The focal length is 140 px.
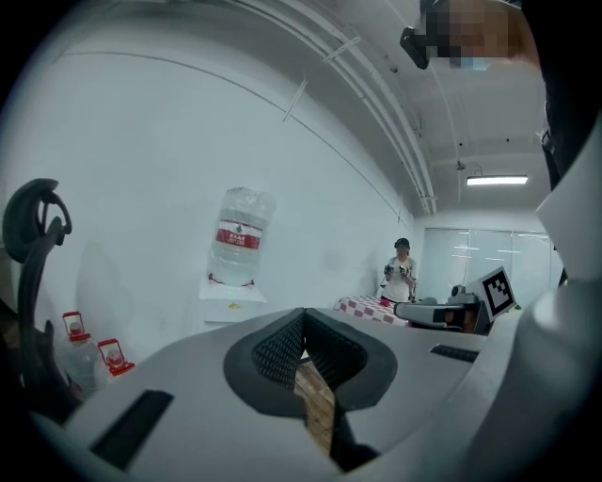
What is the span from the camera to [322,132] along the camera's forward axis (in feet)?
3.632

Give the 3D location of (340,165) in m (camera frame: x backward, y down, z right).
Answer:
(-1.269, -0.748, 0.386)

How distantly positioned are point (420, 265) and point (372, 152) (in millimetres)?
2839

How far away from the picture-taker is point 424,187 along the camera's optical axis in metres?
2.084

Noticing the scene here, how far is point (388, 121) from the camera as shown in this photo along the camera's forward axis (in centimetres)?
118.6

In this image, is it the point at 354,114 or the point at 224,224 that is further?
the point at 354,114

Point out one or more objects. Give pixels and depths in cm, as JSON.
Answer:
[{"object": "dispenser", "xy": [230, 298], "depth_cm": 50.8}]

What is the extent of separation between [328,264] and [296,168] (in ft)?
2.720

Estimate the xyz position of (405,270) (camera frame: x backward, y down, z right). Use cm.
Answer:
(-141.9, 34.2, 121.3)

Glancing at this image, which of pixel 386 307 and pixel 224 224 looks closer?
pixel 224 224

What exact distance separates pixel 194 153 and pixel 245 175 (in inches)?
12.39

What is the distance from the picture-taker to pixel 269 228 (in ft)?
2.916

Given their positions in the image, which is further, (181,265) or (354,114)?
(354,114)

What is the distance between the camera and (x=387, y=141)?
6.425 ft

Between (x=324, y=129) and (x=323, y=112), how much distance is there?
0.209 metres

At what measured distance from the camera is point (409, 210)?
9.198ft

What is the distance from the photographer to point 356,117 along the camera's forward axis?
4.669ft

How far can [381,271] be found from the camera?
1.942 meters
